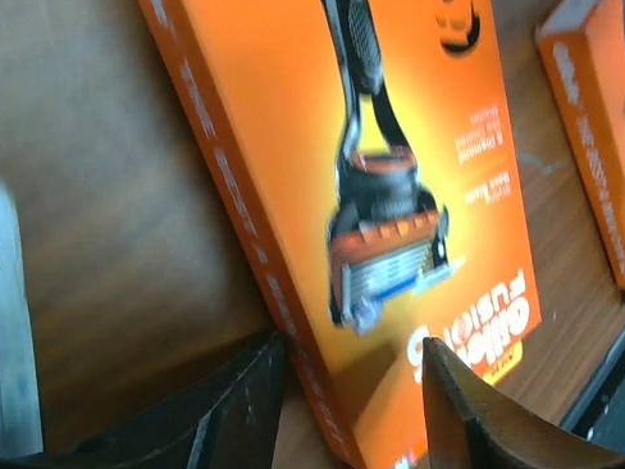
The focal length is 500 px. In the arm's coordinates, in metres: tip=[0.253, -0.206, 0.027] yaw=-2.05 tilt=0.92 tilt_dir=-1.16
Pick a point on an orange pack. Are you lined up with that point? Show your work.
Orange pack: at (338, 74)
Where the gripper would land, going straight down: (352, 346)
Offset right in the picture ≈ -0.008 m
Offset up in the picture ≈ 0.075 m
Picture right, in the arm's axes = (cos(yaw), sin(yaw)) = (cos(-2.05), sin(-2.05)) = (-0.461, -0.887)
Picture up, in the arm's axes = (-sin(yaw), cos(yaw)) = (0.887, -0.461)
Move = offset right * picture right + offset up * picture up = -0.008 * (-0.461, -0.887) + 0.075 * (0.887, -0.461) = (0.070, -0.027) m
Goal = tip + move = (0.253, -0.206) + (0.070, -0.027) = (0.323, -0.233) m
Distance to move = sqrt(0.070^2 + (-0.027)^2) = 0.075 m
Lined up (within 0.02 m)? 0.075 >= 0.02, so no
